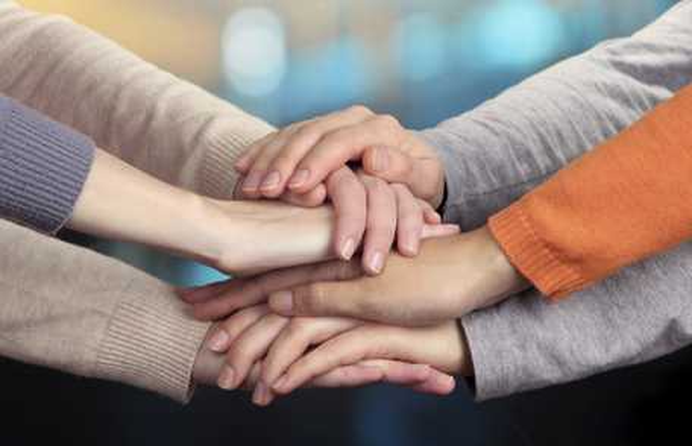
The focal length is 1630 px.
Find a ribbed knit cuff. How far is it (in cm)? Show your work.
Pixel: (152, 346)
Endpoints: (105, 336), (196, 357)
Apparent size = √((196 - 105)² + (357 - 336)²) = 93 px
Physical size ≈ 5.7 cm
Distance from the camera = focal length · physical size / apparent size = 1630 · 5.7 / 93 = 99.9 cm
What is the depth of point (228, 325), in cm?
98.2
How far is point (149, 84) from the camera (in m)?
1.093
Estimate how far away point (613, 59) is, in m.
1.119
